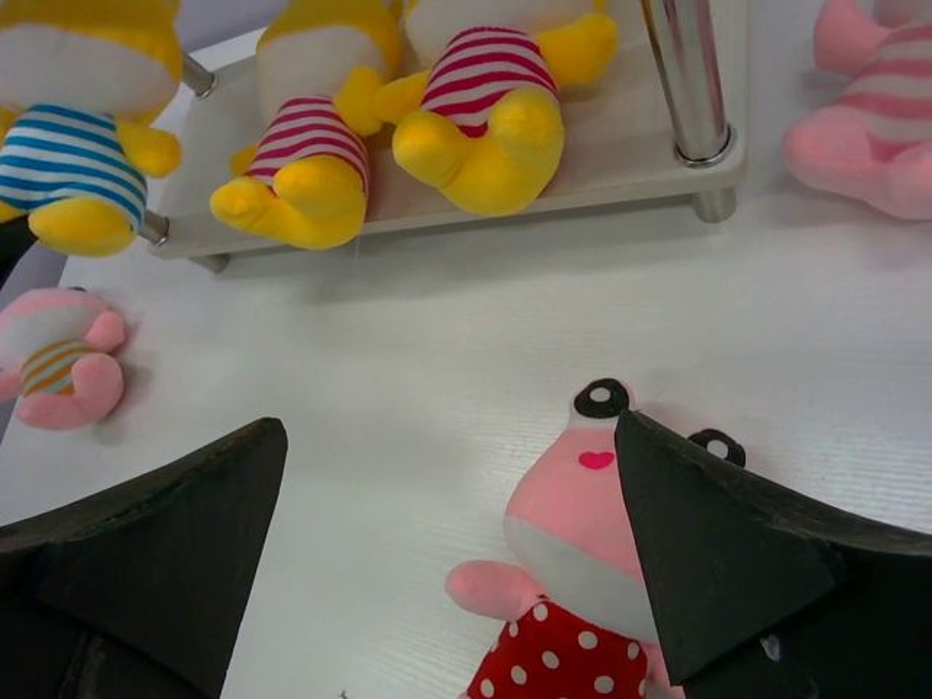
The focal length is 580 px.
* **the pink-striped toy at pixel (862,149) offset left or right of the gripper:** Right by 193 millimetres.
* **finger-to-polka-dot toy at pixel (551,654) gap:** 161 millimetres.
* **the pink-striped toy at pixel (862,149) distance along gripper axis:** 165 millimetres.
